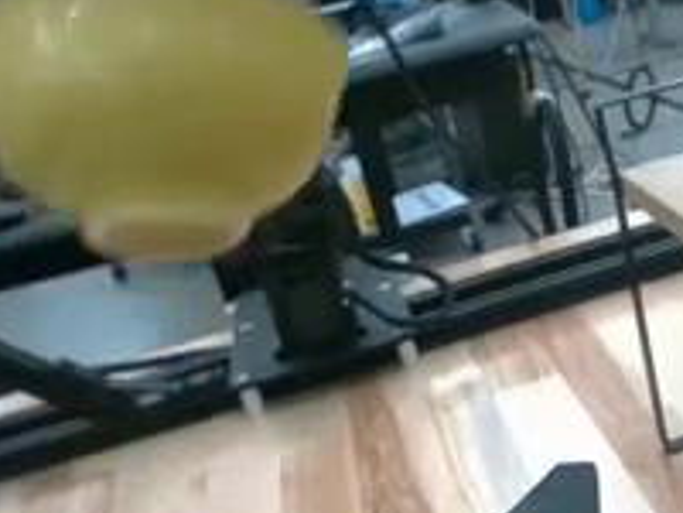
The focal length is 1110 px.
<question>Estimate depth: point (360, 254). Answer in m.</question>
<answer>Looks like 0.821 m.</answer>
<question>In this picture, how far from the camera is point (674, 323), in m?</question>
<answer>Point (674, 323) sits about 0.707 m away.</answer>
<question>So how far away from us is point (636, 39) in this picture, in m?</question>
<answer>The camera is 4.076 m from point (636, 39).</answer>
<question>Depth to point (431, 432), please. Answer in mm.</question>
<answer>Looks like 660 mm.</answer>
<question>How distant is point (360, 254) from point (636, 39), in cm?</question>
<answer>Around 352.8 cm, point to point.</answer>
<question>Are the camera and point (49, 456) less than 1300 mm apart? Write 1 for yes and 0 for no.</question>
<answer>1</answer>
